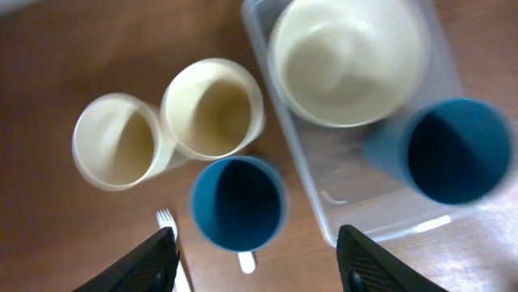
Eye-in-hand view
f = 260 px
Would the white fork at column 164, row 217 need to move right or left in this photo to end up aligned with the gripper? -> Right.
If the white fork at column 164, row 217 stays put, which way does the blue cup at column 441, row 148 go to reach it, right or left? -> Left.
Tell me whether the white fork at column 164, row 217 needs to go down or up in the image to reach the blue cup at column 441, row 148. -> Up.
